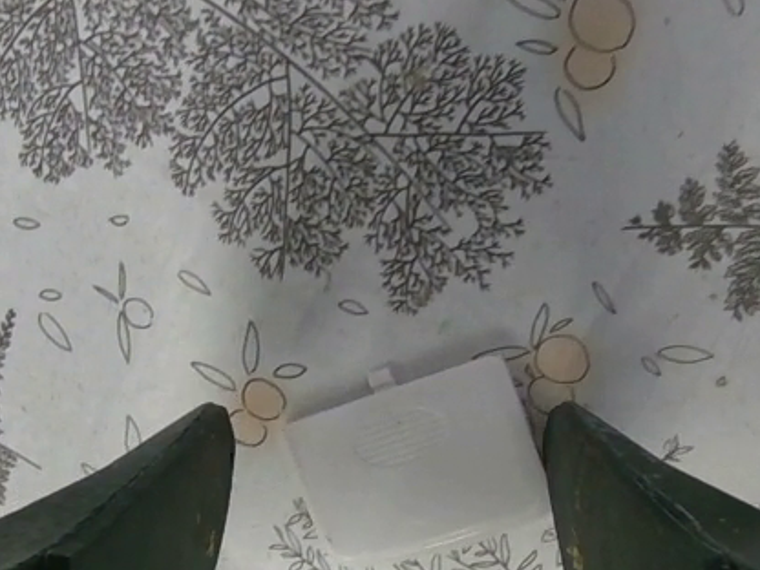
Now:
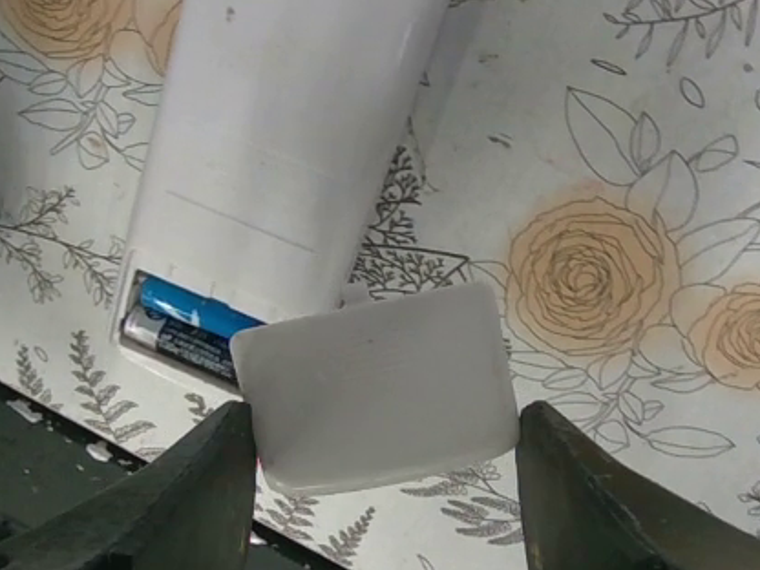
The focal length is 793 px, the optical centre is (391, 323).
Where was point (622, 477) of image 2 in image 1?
on the gripper
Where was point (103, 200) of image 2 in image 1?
out of view
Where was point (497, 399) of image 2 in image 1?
moved
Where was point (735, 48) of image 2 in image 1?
out of view
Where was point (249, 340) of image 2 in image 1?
moved
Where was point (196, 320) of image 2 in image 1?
out of view
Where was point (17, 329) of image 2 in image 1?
out of view
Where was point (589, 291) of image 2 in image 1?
out of view
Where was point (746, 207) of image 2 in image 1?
out of view
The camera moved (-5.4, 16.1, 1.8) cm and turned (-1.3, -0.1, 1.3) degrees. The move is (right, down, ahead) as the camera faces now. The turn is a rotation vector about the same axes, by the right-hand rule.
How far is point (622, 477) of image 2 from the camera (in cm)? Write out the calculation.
Same point in image 1: it moves with the camera, so can't triangulate
Estimated depth: about 10.3 cm
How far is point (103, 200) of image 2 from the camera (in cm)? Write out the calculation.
Same point in image 1: out of view, so can't triangulate
Estimated depth: about 20.7 cm
